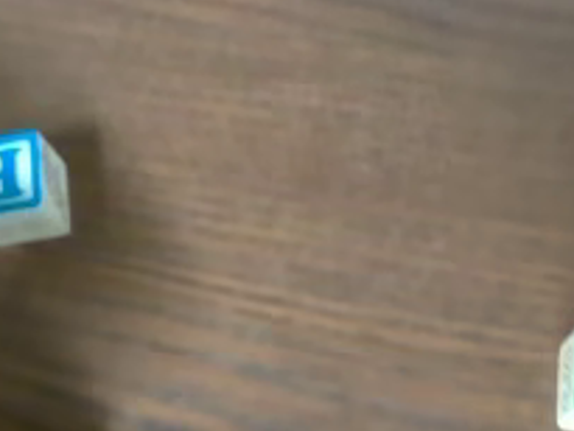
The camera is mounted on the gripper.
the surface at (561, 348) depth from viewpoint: 308mm
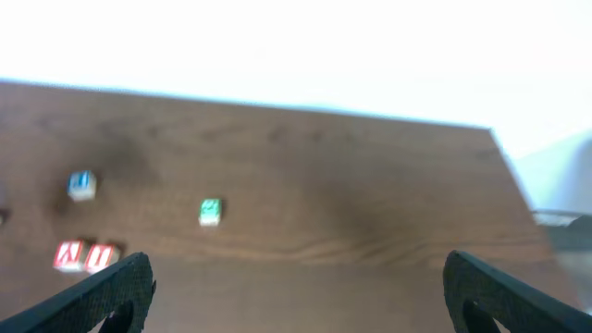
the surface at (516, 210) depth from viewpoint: 620mm
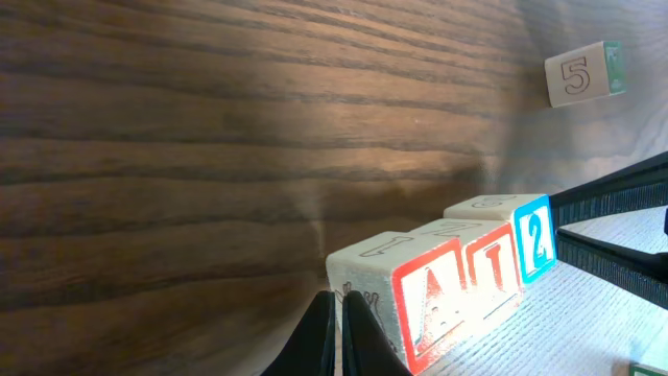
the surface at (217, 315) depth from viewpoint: 89mm
